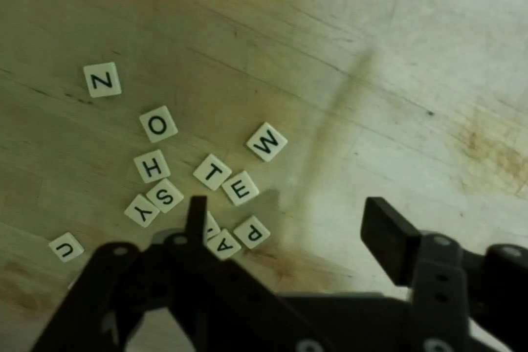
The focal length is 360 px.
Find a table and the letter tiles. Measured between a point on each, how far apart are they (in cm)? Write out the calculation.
Table: pixel (24, 146), depth ≈ 23.7 cm
Letter tiles: pixel (212, 171), depth ≈ 23.3 cm
Difference in the image plane ≈ 12.5 cm
Depth difference = 23.7 - 23.3 = 0.4 cm
Total distance = √(difference in the image plane² + depth difference²) = √(12.5² + 0.4²) = 12.5 cm
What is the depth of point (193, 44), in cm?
20.7
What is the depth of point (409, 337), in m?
0.073
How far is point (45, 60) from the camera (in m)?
0.216
